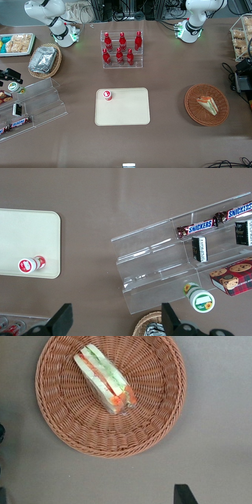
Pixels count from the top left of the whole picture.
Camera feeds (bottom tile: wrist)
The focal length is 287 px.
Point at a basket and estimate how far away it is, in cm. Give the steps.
Pixel: (156, 424)
Edge pixels: (34, 382), (185, 382)
Size in the image = 185 - 34 = 151 px
Physical size: about 29.2 cm
Distance = focal length * physical size / size in the image = 287 * 29.2 / 151 = 55.5 cm
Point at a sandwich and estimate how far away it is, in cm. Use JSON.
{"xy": [106, 380], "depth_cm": 49.9}
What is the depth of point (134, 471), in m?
0.629
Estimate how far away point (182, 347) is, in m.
0.606
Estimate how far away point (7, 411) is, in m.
0.611
